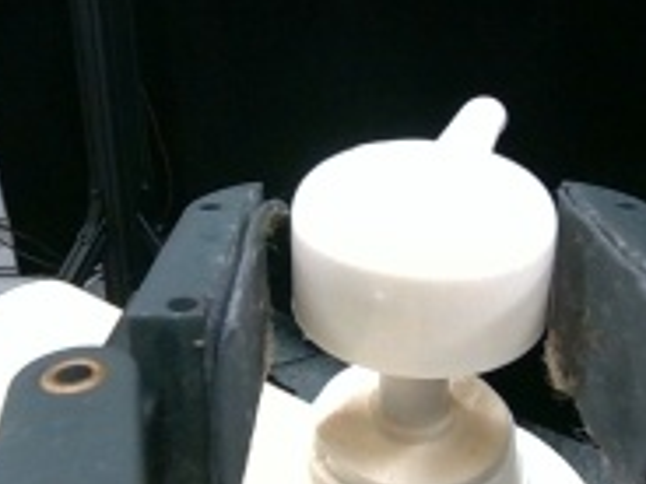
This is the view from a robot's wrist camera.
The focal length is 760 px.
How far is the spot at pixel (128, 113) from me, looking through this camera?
135.0cm.
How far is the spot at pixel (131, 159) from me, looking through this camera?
138.6cm.
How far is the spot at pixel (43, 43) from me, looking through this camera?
128.5cm.
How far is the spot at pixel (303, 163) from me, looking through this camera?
125.1cm.
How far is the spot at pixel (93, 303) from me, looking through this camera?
54.0cm.
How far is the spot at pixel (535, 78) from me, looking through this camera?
98.6cm.
